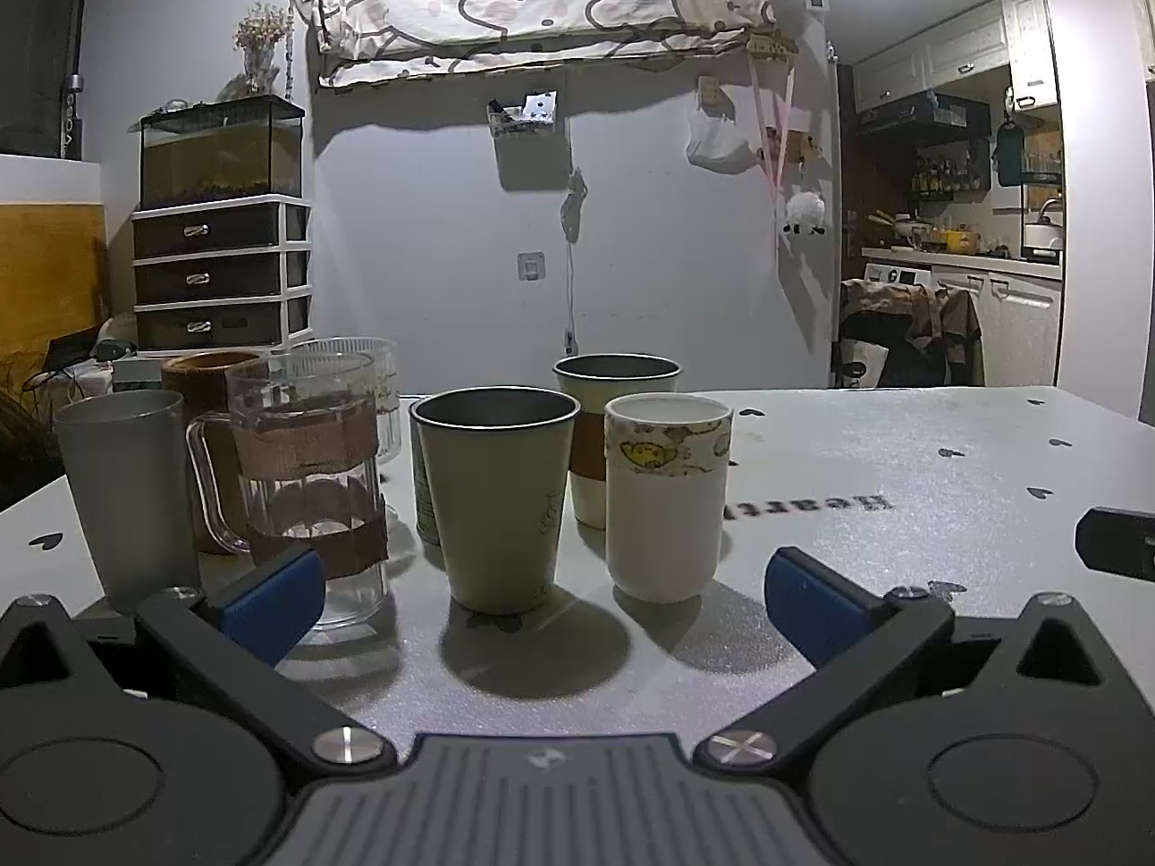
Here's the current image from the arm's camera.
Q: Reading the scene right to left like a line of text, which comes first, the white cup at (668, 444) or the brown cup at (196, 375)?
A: the white cup
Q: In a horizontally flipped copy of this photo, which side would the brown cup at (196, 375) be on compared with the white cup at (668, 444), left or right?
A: right
